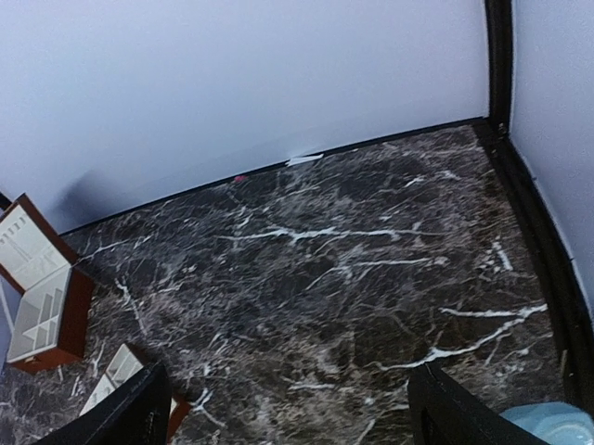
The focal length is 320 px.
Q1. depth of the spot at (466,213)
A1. Estimated at 34 centimetres.

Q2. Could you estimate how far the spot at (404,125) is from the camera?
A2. Roughly 47 centimetres.

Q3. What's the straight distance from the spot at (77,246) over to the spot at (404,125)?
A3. Roughly 78 centimetres in a straight line.

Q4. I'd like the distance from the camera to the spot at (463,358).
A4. 25 centimetres, roughly.

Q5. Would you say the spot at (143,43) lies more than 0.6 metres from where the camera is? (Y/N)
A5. N

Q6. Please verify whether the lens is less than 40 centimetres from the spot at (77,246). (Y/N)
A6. N

